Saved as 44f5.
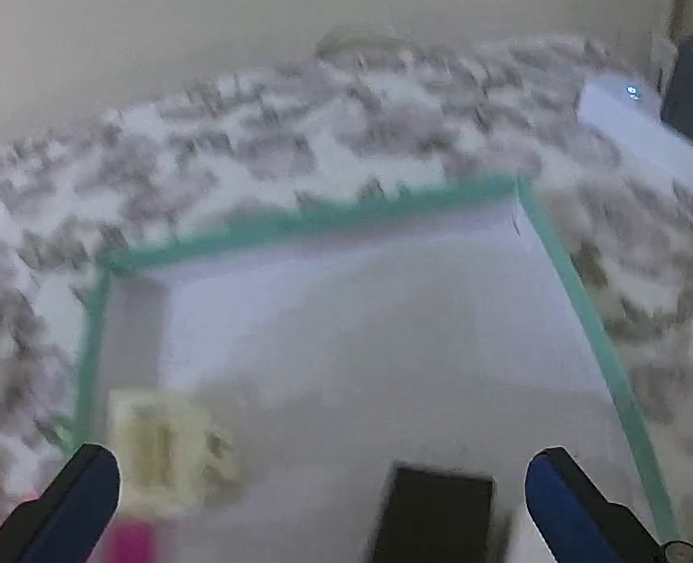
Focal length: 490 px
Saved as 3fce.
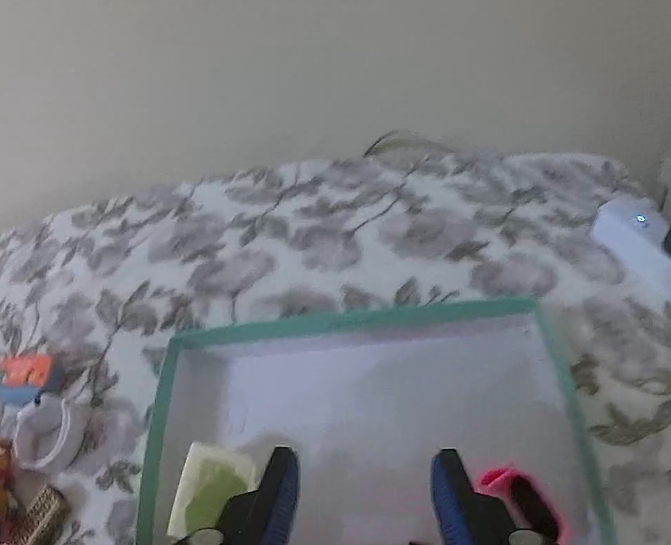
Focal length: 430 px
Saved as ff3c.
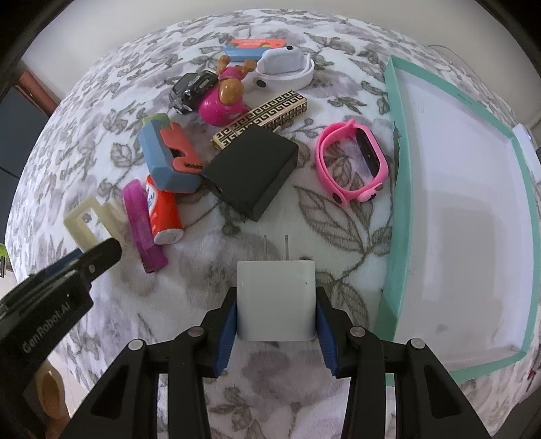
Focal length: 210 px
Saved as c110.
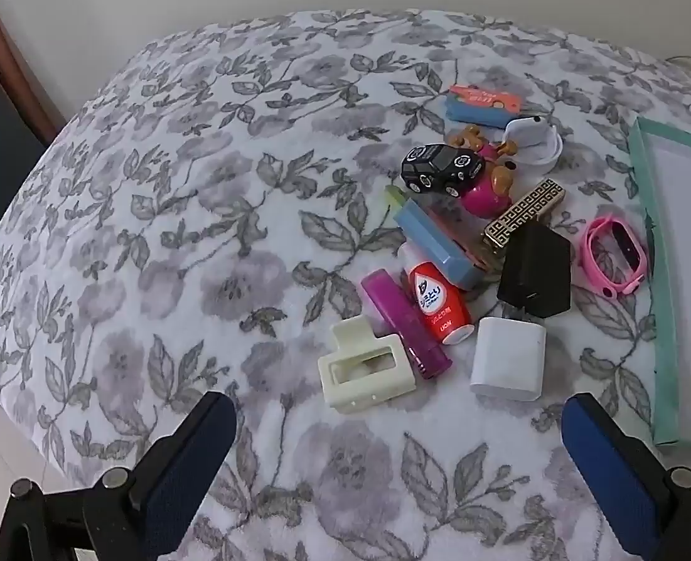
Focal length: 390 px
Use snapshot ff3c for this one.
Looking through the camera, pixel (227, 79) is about 118 mm away.
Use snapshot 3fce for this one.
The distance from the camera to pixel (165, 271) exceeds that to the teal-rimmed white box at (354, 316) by 95 mm.
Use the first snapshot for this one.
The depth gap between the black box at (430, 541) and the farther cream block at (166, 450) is 36 mm.
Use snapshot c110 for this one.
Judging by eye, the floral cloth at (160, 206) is 351 mm from the camera.
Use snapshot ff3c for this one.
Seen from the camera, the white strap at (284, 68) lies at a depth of 159 mm.
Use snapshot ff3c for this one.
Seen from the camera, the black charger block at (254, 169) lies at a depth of 114 mm.
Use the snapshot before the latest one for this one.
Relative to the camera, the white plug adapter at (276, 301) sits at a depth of 100 mm.
